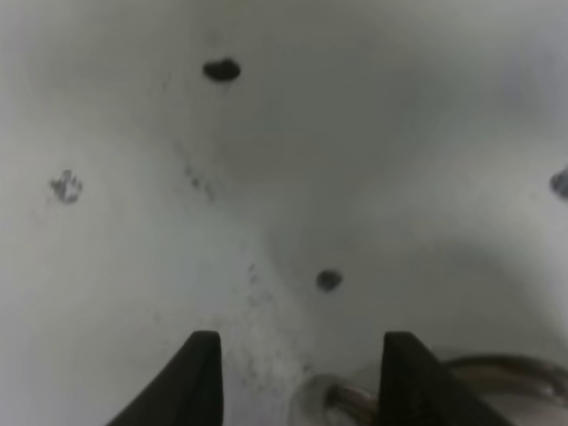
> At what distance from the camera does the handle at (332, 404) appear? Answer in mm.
Around 187 mm.
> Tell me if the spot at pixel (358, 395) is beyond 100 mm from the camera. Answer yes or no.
Yes.
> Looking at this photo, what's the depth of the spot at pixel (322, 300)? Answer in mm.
Around 181 mm.
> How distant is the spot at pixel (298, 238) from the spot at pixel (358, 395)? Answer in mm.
Around 56 mm.
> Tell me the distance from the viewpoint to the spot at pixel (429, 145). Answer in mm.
Around 168 mm.
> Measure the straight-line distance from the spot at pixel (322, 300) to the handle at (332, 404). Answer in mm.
Around 36 mm.
